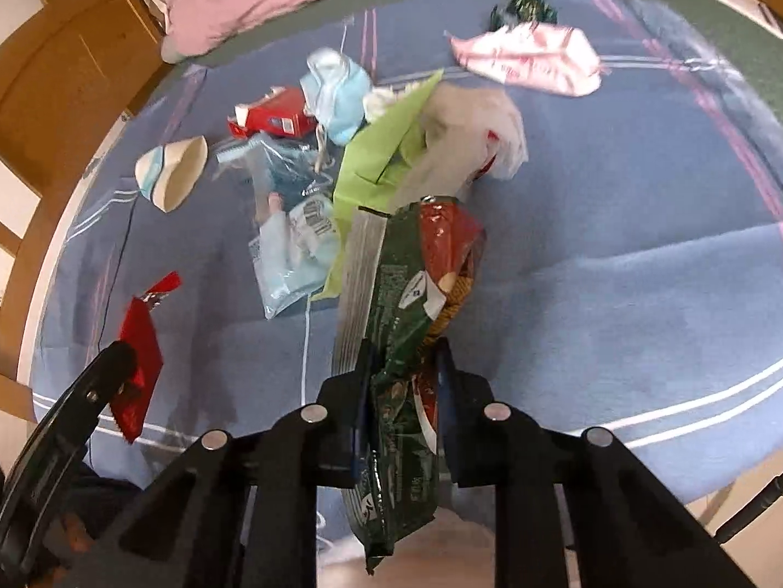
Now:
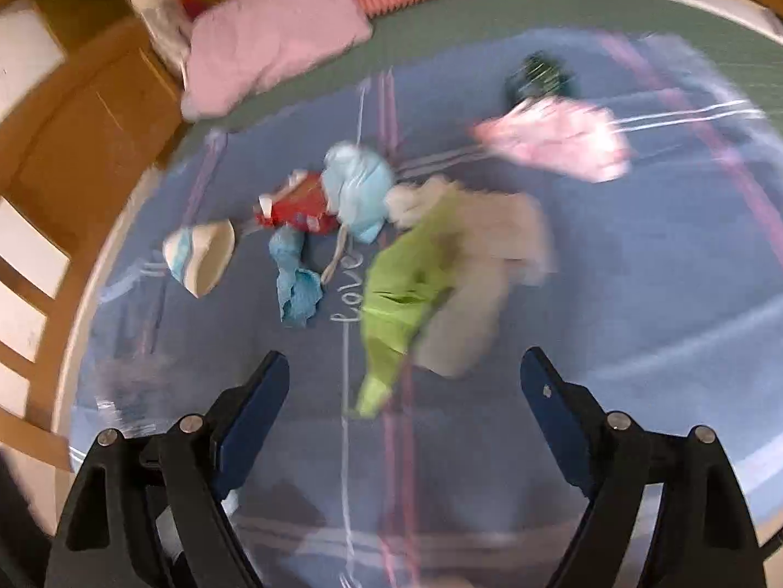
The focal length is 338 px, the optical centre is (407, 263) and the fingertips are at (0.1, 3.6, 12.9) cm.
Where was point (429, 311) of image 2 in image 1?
[403, 192]
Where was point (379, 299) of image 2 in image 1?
[352, 181]
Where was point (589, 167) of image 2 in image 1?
[567, 81]
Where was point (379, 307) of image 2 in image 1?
[352, 193]
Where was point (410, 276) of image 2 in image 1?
[385, 155]
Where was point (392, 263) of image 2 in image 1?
[367, 141]
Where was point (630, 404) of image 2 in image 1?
[610, 299]
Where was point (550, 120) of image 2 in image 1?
[529, 36]
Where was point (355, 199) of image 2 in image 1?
[333, 101]
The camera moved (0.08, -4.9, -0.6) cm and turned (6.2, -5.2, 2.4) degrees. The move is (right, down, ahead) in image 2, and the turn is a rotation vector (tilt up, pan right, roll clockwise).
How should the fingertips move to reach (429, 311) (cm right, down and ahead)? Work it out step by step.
Same point in image 1: (403, 192)
Lens distortion: small
Without the rotation = (403, 192) rotated by (-6.2, 5.2, -2.4) degrees = (431, 229)
Disparity in y = 229 - 311 = -82 px
Pixels from centre = 229 - 263 = -34 px
Depth = (focal length * move down - pixels from centre * move ahead) / disparity = (338 * (-4.9) - (-34) * (-0.6)) / (-82) = (-1656.2 - 20.4) / (-82) = -1676.6 / (-82) = 20.4 cm
Right of the camera = (x - centre x) * depth / focal length = (429 - 407) * 20.4 / 338 = 1.3 cm
Down from the camera = (y - centre y) * depth / focal length = (311 - 263) * 20.4 / 338 = 2.9 cm
From the fingertips = (right, down, depth) - fingertips = (1.3, 2.9, 20.4) - (0.1, 3.6, 12.9) = (1.2, -0.7, 7.5) cm
Would the fingertips close on that exact spot? no
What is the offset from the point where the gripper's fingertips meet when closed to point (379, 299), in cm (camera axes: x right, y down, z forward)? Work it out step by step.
Same point in image 1: (352, 181)
Lens distortion: small
Without the rotation = (352, 181) rotated by (-6.2, 5.2, -2.4) degrees = (381, 221)
Disparity in y = 221 - 299 = -78 px
Pixels from centre = 221 - 263 = -42 px
Depth = (focal length * move down - pixels from centre * move ahead) / disparity = (338 * (-4.9) - (-42) * (-0.6)) / (-78) = (-1656.2 - 25.2) / (-78) = -1681.4 / (-78) = 21.6 cm
Right of the camera = (x - centre x) * depth / focal length = (379 - 407) * 21.6 / 338 = -1.8 cm
Down from the camera = (y - centre y) * depth / focal length = (299 - 263) * 21.6 / 338 = 2.3 cm
From the fingertips = (right, down, depth) - fingertips = (-1.8, 2.3, 21.6) - (0.1, 3.6, 12.9) = (-1.9, -1.3, 8.7) cm
Would the fingertips close on that exact spot? no
